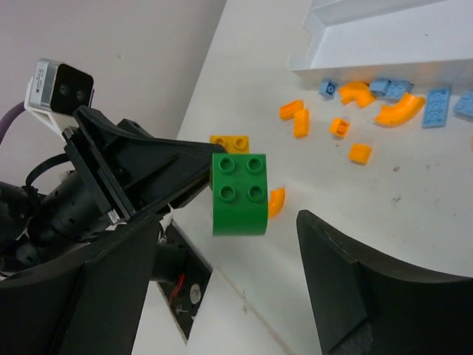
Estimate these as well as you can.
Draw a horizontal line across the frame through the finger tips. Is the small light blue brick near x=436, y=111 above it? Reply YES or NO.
YES.

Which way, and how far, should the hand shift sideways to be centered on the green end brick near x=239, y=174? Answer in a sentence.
Centering the tool tip on the green end brick near x=239, y=174 calls for a sideways translation of 0.006 m right.

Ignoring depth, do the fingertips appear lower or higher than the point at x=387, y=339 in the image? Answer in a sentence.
In the image, the fingertips appear higher than the point at x=387, y=339.

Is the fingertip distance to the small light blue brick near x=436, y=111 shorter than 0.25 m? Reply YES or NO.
YES.

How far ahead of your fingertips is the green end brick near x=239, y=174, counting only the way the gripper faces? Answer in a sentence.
The approach depth from the fingertips to the green end brick near x=239, y=174 is about 0.027 m.

